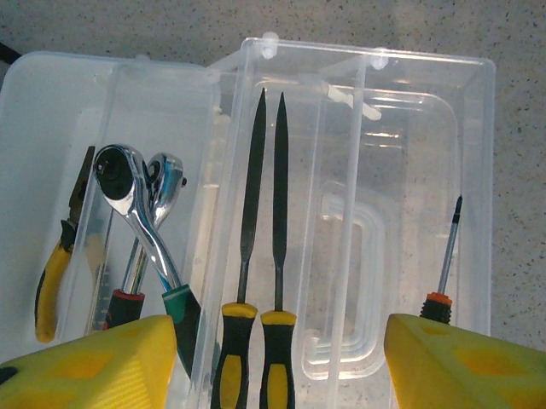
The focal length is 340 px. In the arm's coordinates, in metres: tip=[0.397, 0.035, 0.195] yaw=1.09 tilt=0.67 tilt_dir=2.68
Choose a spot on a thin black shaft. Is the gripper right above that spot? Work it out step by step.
Thin black shaft: pixel (258, 131)
Going straight down, the gripper lands at: (281, 310)
Error right in the image ≈ -0.011 m
Error up in the image ≈ 0.092 m
Image right, in the arm's axes = (cos(yaw), sin(yaw)) = (cos(1.09), sin(1.09)) = (0.462, 0.887)
Image up, in the arm's axes = (-sin(yaw), cos(yaw)) = (-0.887, 0.462)
Move = error right × image right + error up × image up = -0.011 × (0.462, 0.887) + 0.092 × (-0.887, 0.462) = (-0.087, 0.033) m
Goal = tip + move = (0.397, 0.035) + (-0.087, 0.033) = (0.310, 0.068) m
Distance to move = √((-0.087)² + 0.033²) = 0.093 m
Lined up (within 0.02 m)? 0.093 ≥ 0.02, so no
